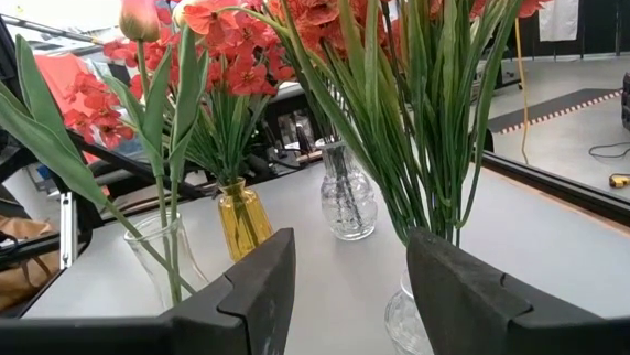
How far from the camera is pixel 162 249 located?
10.92 inches

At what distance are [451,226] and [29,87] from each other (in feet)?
0.846

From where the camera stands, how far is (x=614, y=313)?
27.4 centimetres

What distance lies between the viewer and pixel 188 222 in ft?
2.166

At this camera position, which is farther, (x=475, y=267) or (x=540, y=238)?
(x=540, y=238)

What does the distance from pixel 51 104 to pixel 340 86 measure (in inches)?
6.98

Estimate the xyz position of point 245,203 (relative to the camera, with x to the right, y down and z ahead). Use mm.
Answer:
(-92, 34, 472)

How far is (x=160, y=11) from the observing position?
0.989ft

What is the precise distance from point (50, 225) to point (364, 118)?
1668 mm

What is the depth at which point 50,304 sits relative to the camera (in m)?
0.506

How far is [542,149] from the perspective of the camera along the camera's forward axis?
298.3cm

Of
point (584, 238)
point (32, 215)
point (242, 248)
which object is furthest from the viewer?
point (32, 215)

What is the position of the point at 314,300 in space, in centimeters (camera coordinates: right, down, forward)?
(-0.1, 13.0, 37.6)

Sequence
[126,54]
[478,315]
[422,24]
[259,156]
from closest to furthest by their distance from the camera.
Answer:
1. [478,315]
2. [422,24]
3. [126,54]
4. [259,156]

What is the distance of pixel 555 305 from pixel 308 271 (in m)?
0.381

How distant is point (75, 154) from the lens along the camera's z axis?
0.732 feet

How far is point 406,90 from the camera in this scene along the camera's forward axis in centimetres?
18.8

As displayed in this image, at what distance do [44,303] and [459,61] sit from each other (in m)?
0.624

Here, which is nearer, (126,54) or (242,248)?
(126,54)

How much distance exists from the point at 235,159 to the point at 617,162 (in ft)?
9.883

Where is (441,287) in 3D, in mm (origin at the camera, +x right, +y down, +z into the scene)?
(29, 25, 80)

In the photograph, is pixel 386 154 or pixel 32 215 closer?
pixel 386 154

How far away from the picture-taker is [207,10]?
0.220 metres
